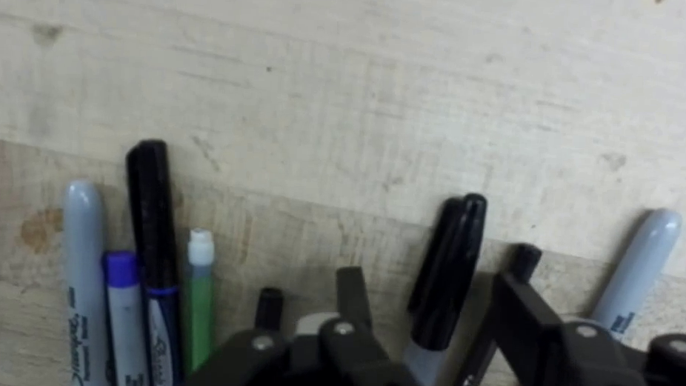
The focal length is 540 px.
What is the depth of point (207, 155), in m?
0.164
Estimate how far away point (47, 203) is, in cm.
16.9
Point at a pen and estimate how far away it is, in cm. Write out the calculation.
Location: (84, 203)
Edges: (69, 329), (106, 327)
Size in pixels = √((106 − 69)² + (329 − 327)²) = 37 px
Real size ≈ 1.1 cm
Depth = focal length × real size / size in pixels = 540 × 1.1 / 37 = 16.1 cm
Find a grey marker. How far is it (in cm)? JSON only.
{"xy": [641, 266], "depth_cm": 16.8}
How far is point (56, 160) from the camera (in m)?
0.165
